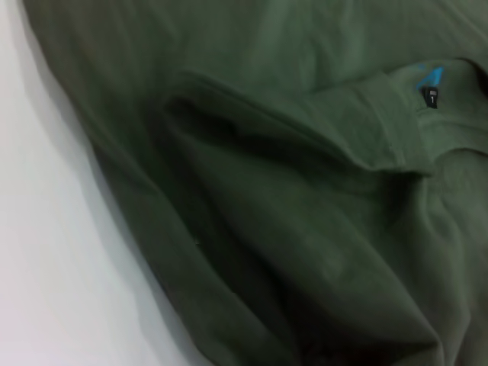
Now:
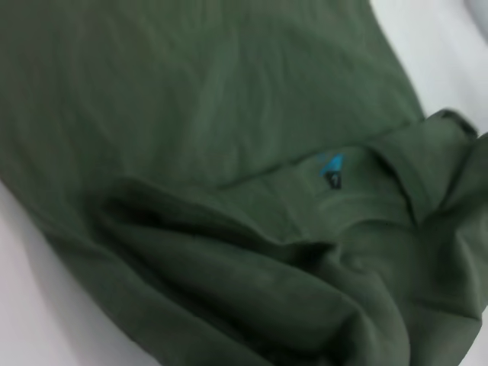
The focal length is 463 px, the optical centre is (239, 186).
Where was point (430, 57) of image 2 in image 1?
out of view
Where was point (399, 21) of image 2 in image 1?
out of view
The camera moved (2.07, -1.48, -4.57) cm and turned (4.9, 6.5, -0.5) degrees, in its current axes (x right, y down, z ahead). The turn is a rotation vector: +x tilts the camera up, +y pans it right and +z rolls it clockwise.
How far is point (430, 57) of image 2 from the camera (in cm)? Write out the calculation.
Same point in image 1: out of view, so can't triangulate
Depth ≈ 66.4 cm
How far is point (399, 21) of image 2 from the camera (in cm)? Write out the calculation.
Same point in image 1: out of view, so can't triangulate
Depth ≈ 64.9 cm
